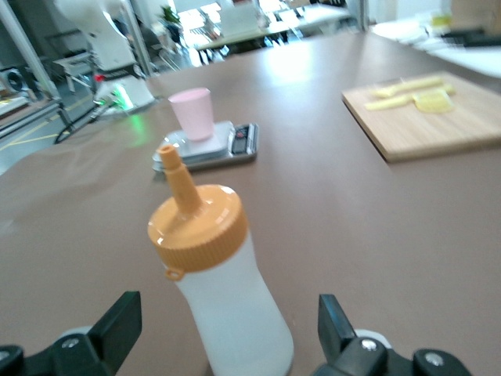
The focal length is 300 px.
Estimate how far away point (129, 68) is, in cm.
104.3
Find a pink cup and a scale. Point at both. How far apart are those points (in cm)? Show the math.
Pink cup: pixel (192, 105), depth ≈ 54.5 cm
Scale: pixel (232, 145), depth ≈ 58.0 cm
Gap across the image ≈ 9.7 cm
Depth gap = 58.0 − 54.5 = 3.5 cm
Total distance = √(gap across the image² + depth gap²) = √(9.7² + 3.5²) = 10.3 cm
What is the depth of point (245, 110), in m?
0.821
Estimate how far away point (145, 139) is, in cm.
79.3
